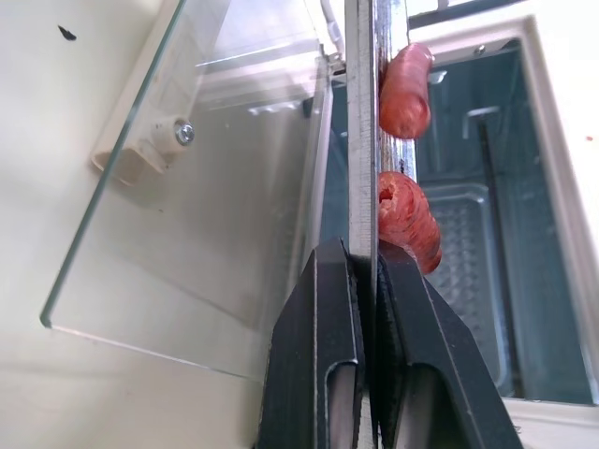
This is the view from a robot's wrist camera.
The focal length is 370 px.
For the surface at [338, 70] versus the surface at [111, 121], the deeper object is the surface at [338, 70].
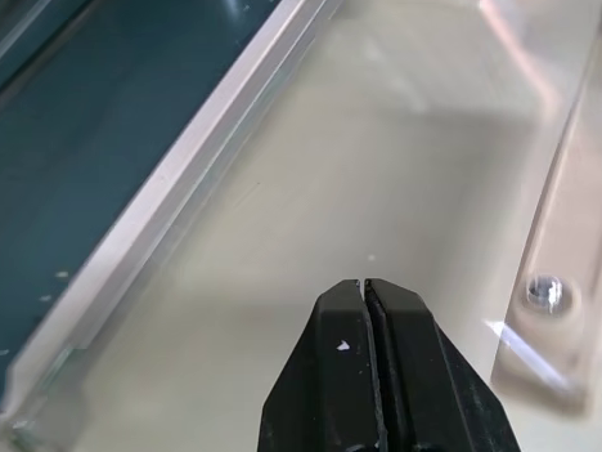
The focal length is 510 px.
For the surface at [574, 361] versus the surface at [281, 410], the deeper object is the surface at [574, 361].
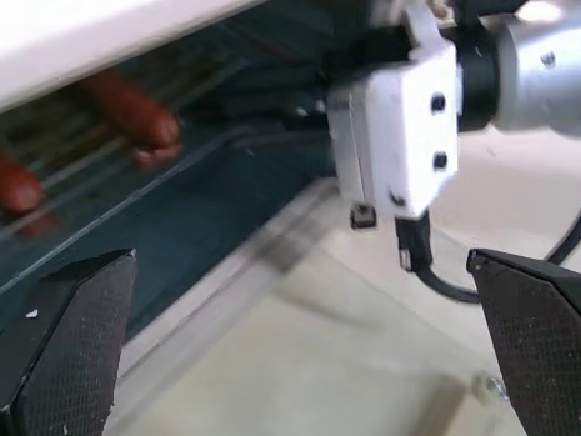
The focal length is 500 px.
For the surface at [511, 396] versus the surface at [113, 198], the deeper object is the surface at [113, 198].
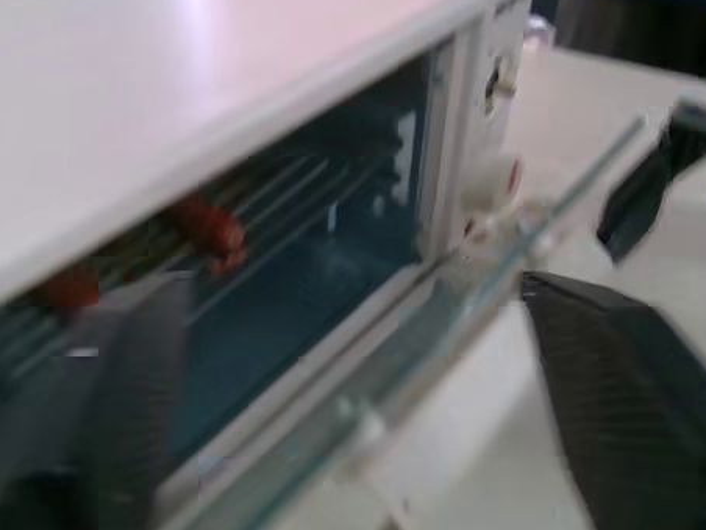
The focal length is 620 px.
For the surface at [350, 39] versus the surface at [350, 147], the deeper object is the surface at [350, 147].
